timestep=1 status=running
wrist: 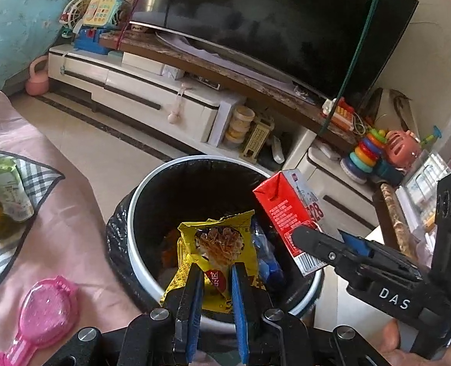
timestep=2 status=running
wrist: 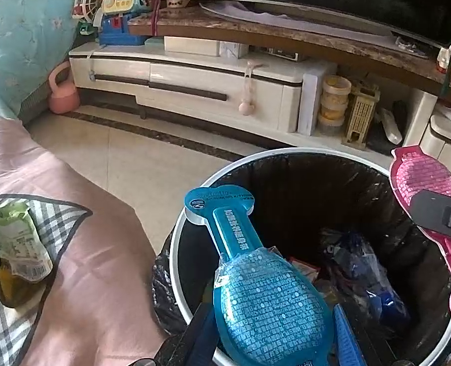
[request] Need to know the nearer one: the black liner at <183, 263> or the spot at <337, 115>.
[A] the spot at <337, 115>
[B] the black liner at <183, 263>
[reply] [B]
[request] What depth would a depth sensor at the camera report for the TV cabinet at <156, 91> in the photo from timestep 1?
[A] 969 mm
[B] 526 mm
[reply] [A]
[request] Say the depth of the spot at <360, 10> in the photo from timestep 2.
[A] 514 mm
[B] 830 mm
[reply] [B]
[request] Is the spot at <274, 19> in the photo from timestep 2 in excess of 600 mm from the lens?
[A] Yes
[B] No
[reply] [A]
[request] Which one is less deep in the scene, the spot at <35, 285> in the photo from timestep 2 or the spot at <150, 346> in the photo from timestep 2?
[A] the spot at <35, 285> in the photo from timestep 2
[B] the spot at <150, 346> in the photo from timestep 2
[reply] [B]
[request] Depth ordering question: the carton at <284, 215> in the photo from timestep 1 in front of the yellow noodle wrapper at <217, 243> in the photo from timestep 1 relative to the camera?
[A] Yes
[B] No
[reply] [B]
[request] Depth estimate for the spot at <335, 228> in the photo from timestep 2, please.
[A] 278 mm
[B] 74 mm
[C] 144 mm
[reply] [A]
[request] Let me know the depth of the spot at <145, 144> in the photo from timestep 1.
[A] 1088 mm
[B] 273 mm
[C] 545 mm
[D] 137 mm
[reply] [A]
